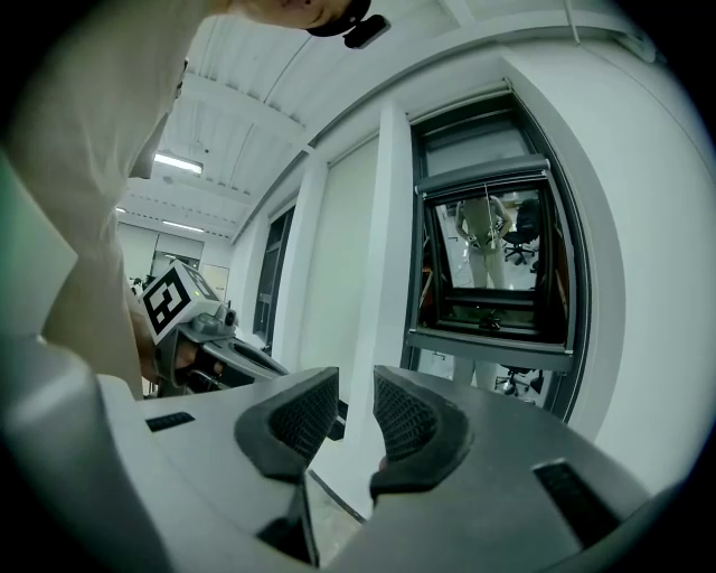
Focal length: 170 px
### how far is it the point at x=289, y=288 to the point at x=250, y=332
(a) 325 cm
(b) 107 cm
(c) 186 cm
c

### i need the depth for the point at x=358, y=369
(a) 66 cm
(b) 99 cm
a

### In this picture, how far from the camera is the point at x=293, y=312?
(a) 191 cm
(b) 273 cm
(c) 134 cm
c

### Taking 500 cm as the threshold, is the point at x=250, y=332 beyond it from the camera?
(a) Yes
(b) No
b

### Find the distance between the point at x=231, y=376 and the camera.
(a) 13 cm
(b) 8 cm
a

